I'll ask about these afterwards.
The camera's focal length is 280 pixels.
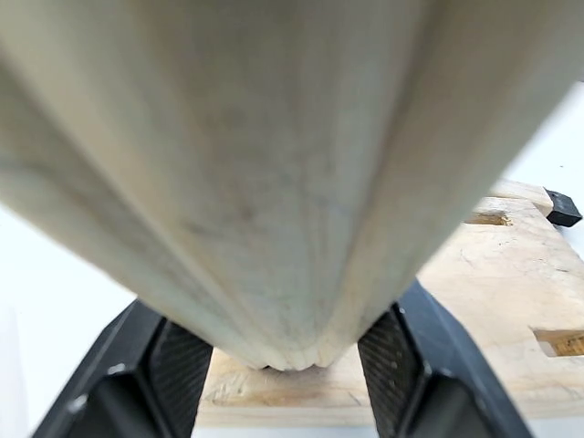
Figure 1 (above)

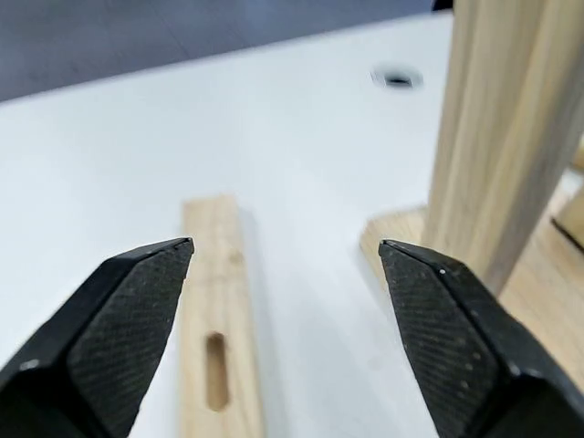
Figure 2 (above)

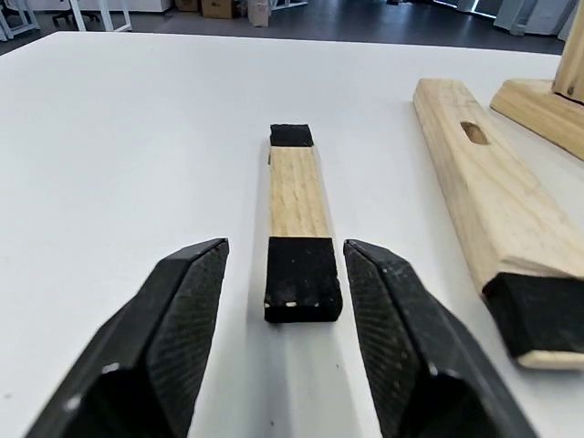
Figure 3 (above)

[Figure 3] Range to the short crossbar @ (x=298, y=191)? 0.138 metres
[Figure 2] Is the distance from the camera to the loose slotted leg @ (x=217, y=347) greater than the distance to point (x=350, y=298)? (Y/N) N
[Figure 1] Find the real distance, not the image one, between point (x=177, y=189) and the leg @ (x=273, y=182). 0.014 metres
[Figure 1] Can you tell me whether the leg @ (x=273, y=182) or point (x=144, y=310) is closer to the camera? the leg @ (x=273, y=182)
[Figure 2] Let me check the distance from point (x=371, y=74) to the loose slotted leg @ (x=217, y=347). 0.337 metres
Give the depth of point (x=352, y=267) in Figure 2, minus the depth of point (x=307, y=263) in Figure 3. 0.060 metres
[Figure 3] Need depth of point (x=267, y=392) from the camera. 0.086 metres
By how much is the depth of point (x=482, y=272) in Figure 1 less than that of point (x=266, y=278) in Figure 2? 0.041 metres
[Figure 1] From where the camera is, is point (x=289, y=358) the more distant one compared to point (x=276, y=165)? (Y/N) Y
